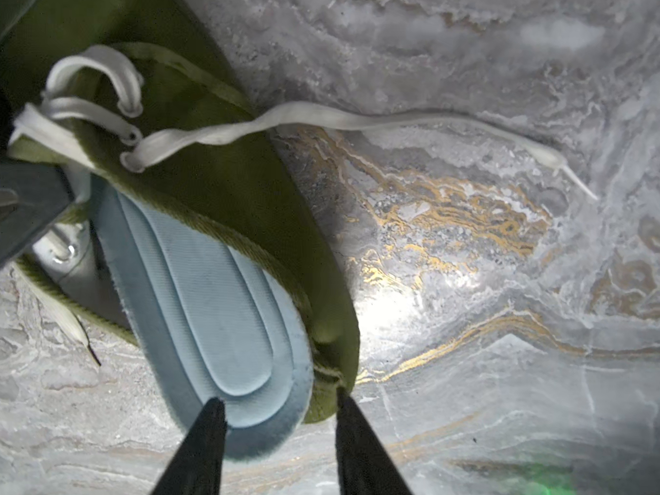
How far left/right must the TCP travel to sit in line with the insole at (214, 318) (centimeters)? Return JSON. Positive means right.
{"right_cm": -3.2}
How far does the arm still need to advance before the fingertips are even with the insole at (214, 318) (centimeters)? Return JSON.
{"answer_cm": 5.6}
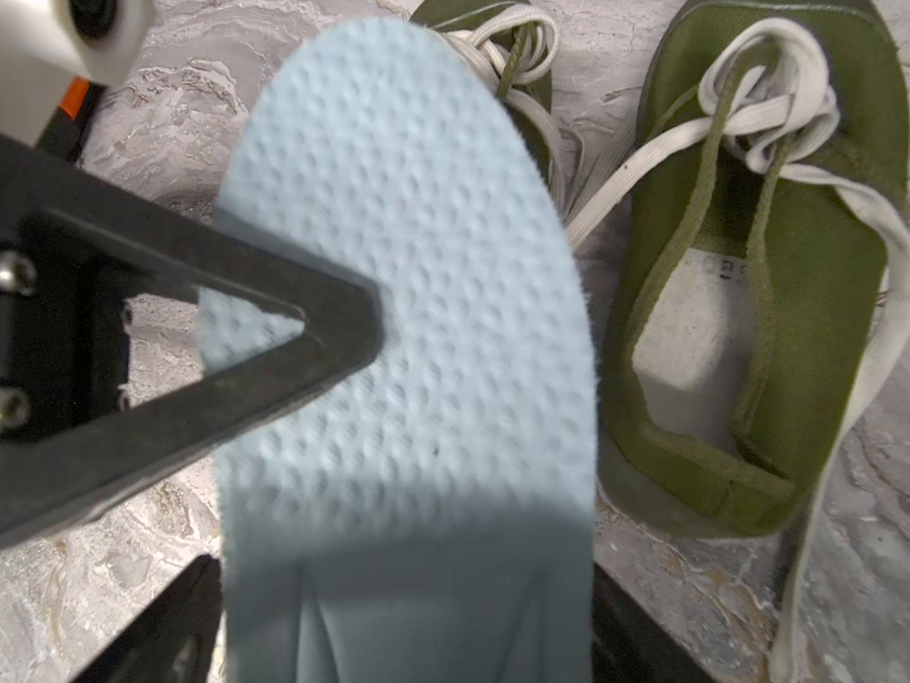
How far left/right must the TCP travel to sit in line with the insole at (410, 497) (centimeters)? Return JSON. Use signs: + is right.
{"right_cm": 0.3}
